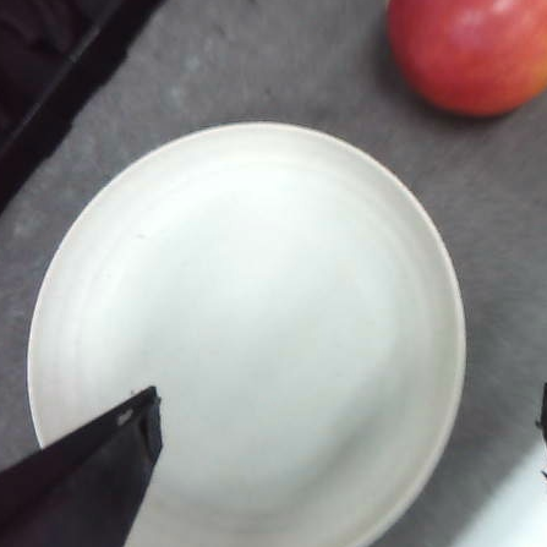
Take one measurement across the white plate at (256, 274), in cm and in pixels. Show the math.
Physical size ~ 20.4 cm
Edges: (29, 343), (464, 343)
Apparent size = 464 - 29 = 435 px
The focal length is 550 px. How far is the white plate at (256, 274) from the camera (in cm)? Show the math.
Depth = focal length * physical size / apparent size = 550 * 20.4 / 435 = 25.8 cm
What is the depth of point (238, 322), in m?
0.27
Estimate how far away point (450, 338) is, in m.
0.23
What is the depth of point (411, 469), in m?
0.23
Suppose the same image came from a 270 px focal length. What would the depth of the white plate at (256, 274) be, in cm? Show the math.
Depth = focal length * physical size / apparent size = 270 * 20.4 / 435 = 12.7 cm
